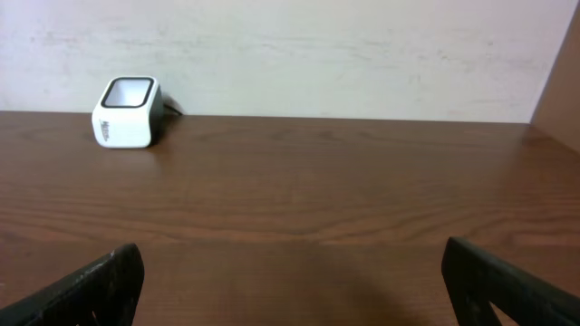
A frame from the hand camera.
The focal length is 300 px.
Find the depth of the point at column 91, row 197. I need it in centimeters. 37.1 cm
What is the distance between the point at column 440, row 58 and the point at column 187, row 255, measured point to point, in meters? 0.543 m
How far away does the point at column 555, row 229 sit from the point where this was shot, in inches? 13.4 in
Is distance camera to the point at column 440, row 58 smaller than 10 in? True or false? false
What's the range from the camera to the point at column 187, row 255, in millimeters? 298 mm
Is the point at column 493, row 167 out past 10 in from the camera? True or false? true
